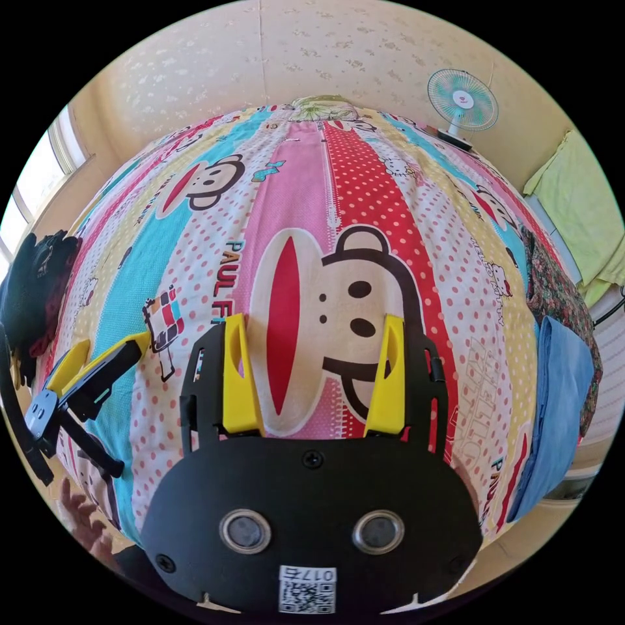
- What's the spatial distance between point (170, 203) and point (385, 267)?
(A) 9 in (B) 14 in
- (B) 14 in
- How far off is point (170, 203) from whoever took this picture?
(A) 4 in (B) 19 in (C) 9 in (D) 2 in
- (C) 9 in
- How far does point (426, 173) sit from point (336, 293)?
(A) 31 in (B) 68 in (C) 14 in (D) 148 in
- (C) 14 in
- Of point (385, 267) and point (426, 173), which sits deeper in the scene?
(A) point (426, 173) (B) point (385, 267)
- (A) point (426, 173)
